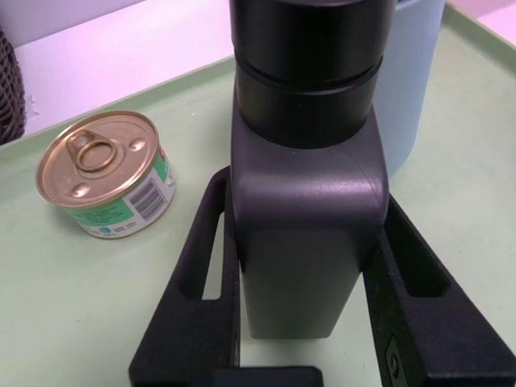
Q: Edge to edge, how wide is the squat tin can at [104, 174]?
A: 6 centimeters
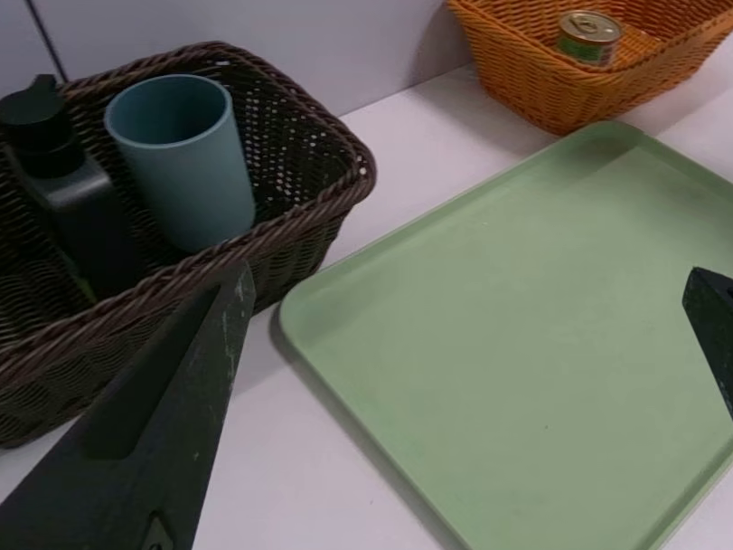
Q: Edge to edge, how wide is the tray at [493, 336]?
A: 27 centimeters
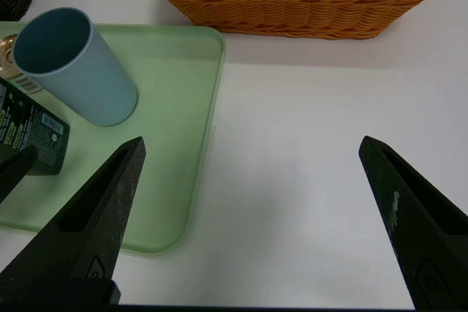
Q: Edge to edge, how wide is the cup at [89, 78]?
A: 7 centimeters
